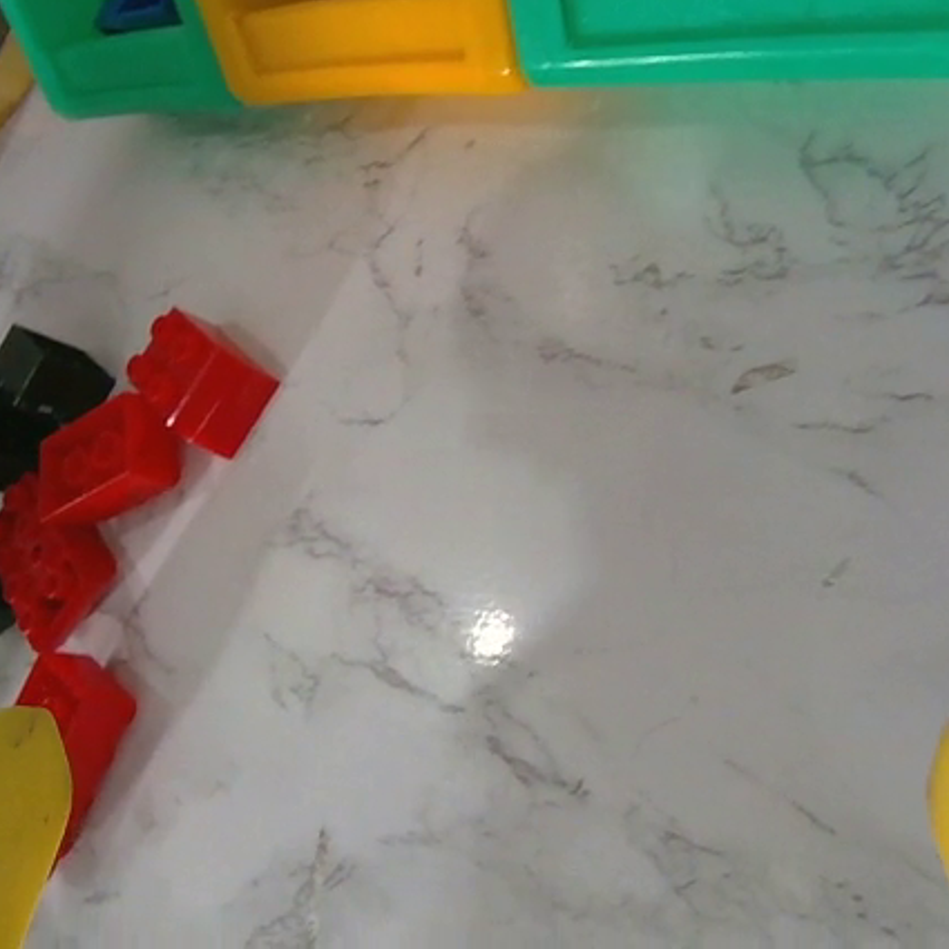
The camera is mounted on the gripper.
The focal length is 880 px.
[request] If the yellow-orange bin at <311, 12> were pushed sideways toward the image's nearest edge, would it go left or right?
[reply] left
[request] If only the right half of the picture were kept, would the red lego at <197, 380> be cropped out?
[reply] yes
